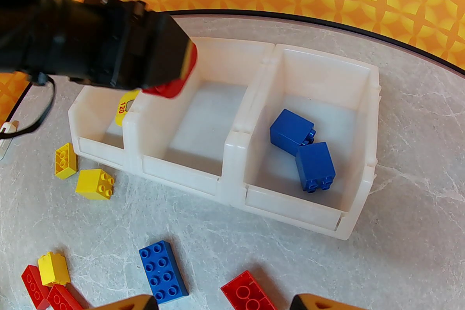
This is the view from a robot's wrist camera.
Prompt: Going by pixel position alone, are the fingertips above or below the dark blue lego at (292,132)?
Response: below

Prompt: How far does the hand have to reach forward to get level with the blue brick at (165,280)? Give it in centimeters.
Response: 10.9cm

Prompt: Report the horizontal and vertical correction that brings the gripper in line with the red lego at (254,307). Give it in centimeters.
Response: 3.2cm to the right, 13.0cm down

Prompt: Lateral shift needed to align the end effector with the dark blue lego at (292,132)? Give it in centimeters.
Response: 7.6cm to the right

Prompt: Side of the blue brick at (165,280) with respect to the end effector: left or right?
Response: left

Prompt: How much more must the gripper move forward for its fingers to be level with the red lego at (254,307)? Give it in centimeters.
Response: 7.9cm

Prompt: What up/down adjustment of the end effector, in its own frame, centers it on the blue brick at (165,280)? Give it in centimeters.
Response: 12.7cm down

